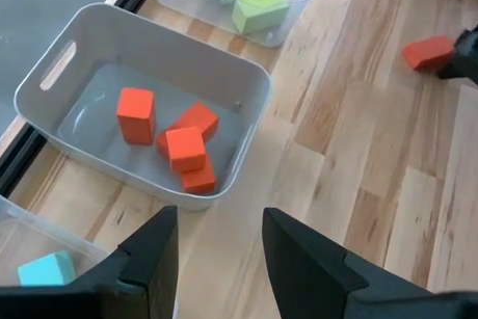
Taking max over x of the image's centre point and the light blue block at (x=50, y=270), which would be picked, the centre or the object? the centre
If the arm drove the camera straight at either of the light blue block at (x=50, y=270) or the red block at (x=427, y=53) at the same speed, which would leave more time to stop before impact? the red block
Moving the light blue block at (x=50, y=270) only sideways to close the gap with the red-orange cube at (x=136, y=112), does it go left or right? right
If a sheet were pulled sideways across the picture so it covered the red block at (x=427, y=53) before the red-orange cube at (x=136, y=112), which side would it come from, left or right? right
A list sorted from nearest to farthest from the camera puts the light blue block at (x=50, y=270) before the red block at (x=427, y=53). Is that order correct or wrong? correct
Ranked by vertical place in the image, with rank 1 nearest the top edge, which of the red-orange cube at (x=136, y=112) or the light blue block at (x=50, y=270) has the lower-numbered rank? the red-orange cube
